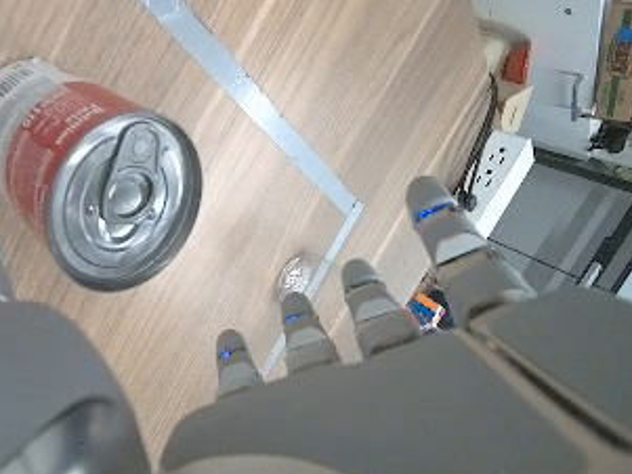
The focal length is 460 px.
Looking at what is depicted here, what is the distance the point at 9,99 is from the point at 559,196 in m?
2.445

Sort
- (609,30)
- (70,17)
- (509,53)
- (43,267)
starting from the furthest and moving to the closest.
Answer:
(509,53) > (609,30) > (43,267) > (70,17)

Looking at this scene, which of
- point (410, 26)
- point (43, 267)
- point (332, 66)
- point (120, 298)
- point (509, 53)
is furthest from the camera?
point (509, 53)

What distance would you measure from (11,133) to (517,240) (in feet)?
7.911

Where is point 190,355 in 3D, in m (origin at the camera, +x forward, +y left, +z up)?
(0.394, 0.111, -0.096)

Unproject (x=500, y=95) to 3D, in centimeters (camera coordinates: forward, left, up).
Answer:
(173.4, -55.5, 41.7)

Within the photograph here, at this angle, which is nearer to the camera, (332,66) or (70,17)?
(70,17)

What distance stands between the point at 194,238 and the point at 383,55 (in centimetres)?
22.9

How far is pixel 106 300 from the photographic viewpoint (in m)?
0.296

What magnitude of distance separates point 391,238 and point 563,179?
6.511 feet

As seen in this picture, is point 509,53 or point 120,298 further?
point 509,53

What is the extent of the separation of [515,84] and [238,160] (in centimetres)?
162.9

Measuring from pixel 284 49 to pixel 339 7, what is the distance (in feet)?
0.194

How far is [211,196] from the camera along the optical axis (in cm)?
34.1

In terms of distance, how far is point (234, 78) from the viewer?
1.031 feet

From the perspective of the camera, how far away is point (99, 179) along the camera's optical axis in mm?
150

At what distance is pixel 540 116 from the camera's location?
2.178 meters

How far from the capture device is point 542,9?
5.474 ft

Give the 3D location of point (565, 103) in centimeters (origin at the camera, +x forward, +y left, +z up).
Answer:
(202.6, -85.6, 44.3)

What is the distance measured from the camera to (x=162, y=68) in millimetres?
266

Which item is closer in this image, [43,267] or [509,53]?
[43,267]

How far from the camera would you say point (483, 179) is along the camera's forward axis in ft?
2.262

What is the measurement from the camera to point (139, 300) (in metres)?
0.322
